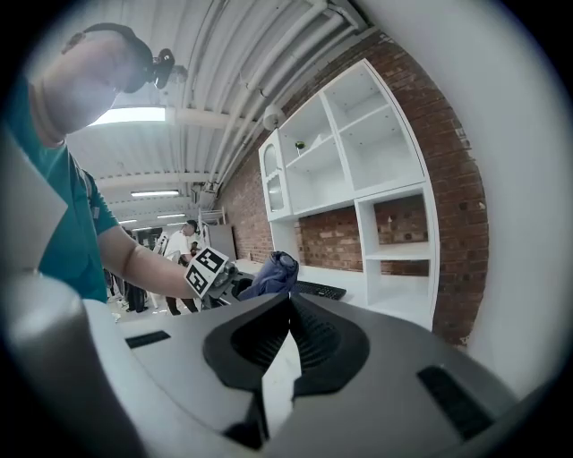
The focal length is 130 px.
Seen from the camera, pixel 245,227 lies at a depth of 2.39 metres.
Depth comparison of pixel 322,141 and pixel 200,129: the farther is pixel 200,129.
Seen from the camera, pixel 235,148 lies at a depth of 1.85 metres.
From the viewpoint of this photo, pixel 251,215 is 2.14 metres away.
